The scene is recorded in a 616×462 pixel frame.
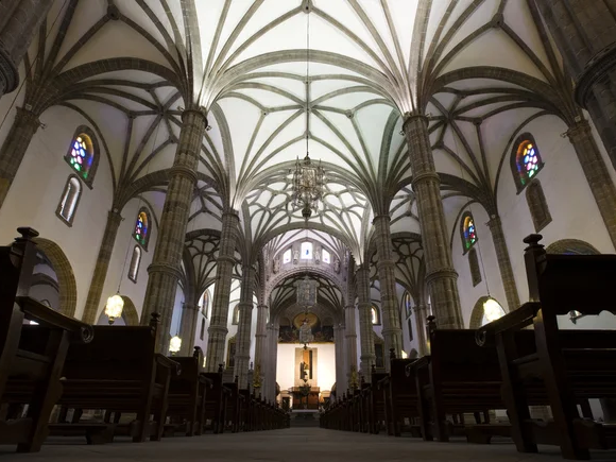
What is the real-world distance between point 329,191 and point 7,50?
19841 millimetres

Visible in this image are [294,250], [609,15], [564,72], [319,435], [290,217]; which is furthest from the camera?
[294,250]

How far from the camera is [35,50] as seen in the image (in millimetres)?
12796

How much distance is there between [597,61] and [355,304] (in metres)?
26.6

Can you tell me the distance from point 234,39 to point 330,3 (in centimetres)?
360

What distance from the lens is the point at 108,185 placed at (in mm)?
18370

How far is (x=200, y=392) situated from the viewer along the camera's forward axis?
7.37m

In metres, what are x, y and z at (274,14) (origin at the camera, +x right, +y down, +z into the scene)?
(-1.18, -7.65, 14.15)

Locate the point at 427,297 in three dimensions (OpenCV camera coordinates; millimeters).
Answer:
(8505, 4766, 28688)

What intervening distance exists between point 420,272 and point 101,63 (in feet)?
76.5

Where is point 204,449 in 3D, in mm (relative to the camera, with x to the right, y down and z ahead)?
(-869, 1834, 3354)

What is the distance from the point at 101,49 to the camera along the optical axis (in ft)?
44.9

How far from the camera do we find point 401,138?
18861 mm

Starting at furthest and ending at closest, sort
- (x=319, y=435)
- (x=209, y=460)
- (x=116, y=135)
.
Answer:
(x=116, y=135), (x=319, y=435), (x=209, y=460)

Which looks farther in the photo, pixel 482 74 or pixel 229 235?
pixel 229 235

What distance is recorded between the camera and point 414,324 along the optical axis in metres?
30.7

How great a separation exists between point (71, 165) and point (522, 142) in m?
18.5

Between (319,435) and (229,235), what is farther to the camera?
(229,235)

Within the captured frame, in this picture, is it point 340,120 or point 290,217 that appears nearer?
point 340,120

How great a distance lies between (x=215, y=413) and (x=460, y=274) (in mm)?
17804

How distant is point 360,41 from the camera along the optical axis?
47.7 ft

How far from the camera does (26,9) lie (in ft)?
19.3

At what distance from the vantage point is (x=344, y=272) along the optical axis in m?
31.2
